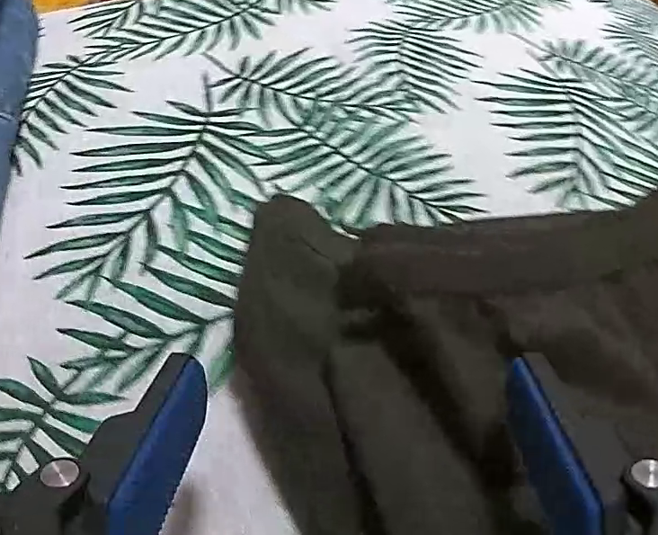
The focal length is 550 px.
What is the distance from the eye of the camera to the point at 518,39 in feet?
1.06

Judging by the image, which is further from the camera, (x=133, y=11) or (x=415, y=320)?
(x=133, y=11)

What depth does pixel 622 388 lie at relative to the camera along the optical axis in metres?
0.14

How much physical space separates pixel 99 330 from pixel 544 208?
176 mm

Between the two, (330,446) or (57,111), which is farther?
(57,111)

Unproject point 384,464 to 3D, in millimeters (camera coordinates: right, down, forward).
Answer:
(13, 46, 125)

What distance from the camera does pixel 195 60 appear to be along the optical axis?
275mm

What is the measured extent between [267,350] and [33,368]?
0.257ft

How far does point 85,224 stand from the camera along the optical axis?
0.20 metres

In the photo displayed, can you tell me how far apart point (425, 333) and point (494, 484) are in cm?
4.1

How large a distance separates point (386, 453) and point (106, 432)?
6.6 centimetres

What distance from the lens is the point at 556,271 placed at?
0.16 metres

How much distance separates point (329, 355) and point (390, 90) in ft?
0.56

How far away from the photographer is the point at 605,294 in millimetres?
157

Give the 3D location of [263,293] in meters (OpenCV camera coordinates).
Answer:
(-0.018, 0.007, 0.153)

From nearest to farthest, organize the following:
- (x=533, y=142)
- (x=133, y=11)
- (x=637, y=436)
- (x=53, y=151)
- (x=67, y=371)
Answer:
(x=637, y=436)
(x=67, y=371)
(x=53, y=151)
(x=533, y=142)
(x=133, y=11)

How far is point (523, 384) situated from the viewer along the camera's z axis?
104 millimetres

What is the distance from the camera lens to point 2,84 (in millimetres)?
209

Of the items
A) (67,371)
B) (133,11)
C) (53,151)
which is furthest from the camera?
(133,11)

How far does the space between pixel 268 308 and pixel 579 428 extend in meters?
0.09

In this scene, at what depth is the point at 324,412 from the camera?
0.14m

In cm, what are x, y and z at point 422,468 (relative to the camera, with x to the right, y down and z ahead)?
(2.1, 4.7, 12.3)

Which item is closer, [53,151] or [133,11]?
[53,151]
